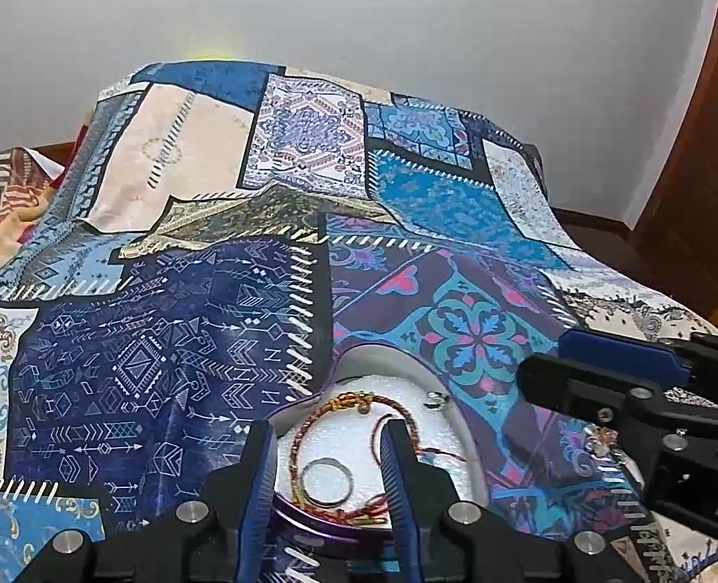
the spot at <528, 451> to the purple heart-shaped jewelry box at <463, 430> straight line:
7 cm
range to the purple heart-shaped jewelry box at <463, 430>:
18 cm
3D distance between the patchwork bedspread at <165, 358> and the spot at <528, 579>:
19 cm
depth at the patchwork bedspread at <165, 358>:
20 cm
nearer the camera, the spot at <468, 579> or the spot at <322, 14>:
The spot at <468, 579>
